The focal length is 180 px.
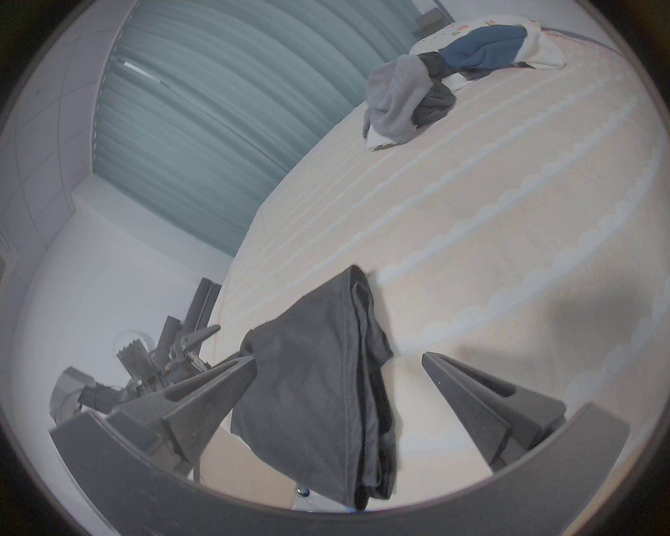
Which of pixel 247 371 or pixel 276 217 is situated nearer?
pixel 247 371

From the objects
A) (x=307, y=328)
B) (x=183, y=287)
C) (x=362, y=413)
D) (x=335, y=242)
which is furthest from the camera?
(x=183, y=287)

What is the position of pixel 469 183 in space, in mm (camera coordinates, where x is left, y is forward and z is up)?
(-144, 155, 91)

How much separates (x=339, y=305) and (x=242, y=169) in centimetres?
182.2

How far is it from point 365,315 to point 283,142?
1.643 meters

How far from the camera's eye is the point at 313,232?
368 millimetres

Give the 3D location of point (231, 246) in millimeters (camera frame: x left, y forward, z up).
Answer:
(1440, 2297, 303)

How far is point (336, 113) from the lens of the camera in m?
1.118

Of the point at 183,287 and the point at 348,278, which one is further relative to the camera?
the point at 183,287

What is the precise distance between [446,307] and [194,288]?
2.776 metres

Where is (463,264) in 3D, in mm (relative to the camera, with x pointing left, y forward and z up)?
(-108, 132, 3)

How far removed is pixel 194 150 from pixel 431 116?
1.978 m

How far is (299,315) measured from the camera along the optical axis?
0.228 m

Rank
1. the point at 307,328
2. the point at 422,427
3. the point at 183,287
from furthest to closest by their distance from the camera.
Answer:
the point at 183,287
the point at 307,328
the point at 422,427

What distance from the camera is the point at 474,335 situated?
10.4 centimetres

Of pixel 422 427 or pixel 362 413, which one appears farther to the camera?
pixel 362 413

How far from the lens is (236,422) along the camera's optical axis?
9.43 inches

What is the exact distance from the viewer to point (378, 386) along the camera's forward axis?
0.134 meters

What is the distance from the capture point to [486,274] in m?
0.114

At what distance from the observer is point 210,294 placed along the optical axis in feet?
6.817

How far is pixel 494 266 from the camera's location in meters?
0.111

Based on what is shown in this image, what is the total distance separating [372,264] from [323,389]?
5.70 inches

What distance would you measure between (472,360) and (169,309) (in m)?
2.761
